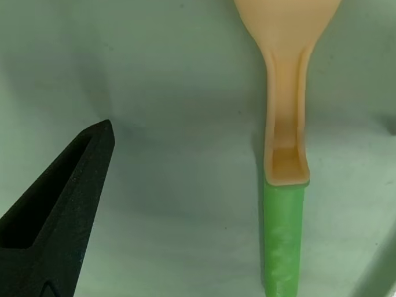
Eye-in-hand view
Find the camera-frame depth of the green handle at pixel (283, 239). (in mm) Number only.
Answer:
141
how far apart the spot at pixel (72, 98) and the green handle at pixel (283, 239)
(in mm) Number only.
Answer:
91
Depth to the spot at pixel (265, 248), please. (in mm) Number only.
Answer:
149
